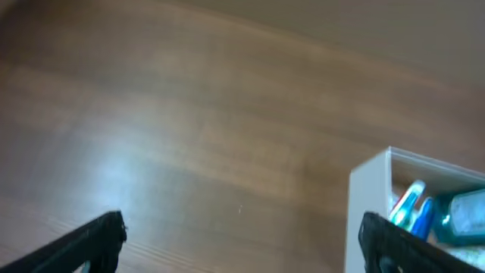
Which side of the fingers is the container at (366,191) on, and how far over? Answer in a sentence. Relative to the jaws, the side-to-side position of the container at (366,191) is 18.3 centimetres right.
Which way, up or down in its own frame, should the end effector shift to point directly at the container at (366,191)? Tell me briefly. Move down.
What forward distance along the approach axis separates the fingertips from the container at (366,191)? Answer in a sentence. The approach depth from the fingertips to the container at (366,191) is about 22.0 centimetres.
